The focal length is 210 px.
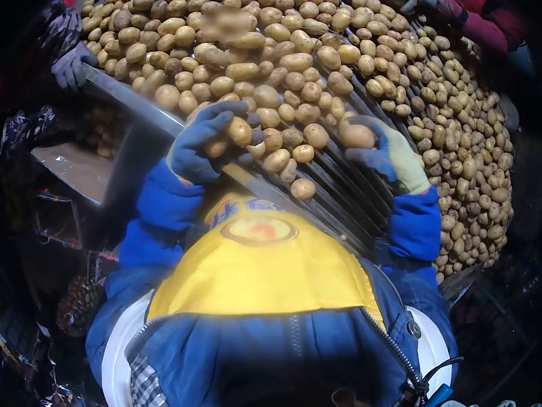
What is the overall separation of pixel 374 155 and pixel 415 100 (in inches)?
11.14

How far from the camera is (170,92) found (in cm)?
30.0

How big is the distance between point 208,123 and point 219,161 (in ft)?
0.238

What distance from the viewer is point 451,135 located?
39.5cm

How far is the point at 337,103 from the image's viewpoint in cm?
36.7

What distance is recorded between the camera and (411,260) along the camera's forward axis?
29.9 cm

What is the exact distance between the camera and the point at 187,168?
0.270m

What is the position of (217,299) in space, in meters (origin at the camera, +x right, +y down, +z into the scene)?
(-0.038, 0.067, 0.132)

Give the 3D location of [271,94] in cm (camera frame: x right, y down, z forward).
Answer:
(-0.1, -19.2, 33.3)

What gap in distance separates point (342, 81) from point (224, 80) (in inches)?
8.56

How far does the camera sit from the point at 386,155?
288mm

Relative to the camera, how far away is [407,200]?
277 mm

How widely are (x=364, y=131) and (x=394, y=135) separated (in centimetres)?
5.1

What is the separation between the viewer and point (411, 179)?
0.887 ft

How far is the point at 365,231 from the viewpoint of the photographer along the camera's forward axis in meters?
0.512

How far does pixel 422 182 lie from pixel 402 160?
49mm

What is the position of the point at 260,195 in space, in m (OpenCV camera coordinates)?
(-0.023, -0.018, 0.440)
